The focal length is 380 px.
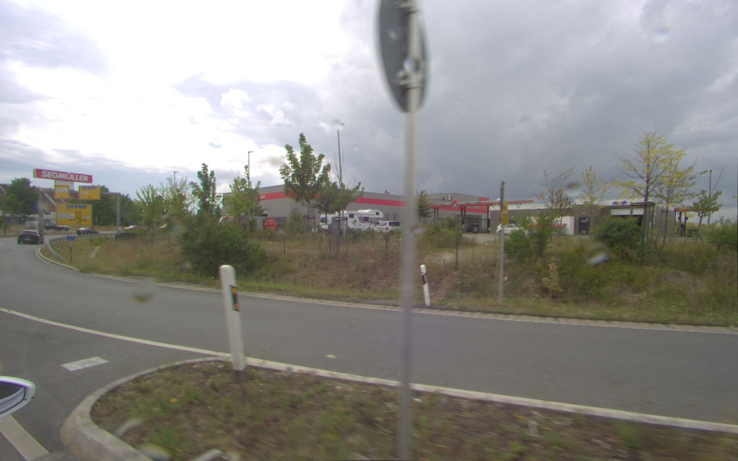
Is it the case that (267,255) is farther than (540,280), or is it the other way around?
(267,255)

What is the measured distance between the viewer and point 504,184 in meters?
9.86

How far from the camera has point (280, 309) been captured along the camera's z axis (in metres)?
9.34

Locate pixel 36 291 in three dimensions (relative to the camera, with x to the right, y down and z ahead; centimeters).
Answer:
(-1039, 162, 1177)

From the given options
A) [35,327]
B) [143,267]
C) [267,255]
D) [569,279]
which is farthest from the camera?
[143,267]

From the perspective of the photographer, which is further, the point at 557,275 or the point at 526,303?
the point at 557,275

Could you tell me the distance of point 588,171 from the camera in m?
23.9

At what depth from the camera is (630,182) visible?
1437cm

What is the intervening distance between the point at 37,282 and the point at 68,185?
59274 mm

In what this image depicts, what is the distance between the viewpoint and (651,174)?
13.8 metres

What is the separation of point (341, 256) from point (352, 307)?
7.27m

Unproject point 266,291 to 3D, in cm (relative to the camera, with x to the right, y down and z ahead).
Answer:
(-359, 180, 1318)

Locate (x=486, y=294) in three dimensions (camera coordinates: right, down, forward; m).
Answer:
(3.72, 1.74, 11.96)

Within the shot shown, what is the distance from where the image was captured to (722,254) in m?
12.2

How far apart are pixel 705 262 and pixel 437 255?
897 centimetres

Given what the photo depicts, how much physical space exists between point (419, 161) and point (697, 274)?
545 inches

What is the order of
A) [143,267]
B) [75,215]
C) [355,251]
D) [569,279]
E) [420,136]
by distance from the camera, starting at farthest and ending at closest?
[75,215]
[143,267]
[355,251]
[569,279]
[420,136]

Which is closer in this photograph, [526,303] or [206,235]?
[526,303]

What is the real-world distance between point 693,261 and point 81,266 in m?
26.9

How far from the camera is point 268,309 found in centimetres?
919

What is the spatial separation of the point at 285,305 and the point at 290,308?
59 cm

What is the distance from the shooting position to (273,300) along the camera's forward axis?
10766mm

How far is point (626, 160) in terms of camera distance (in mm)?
13628
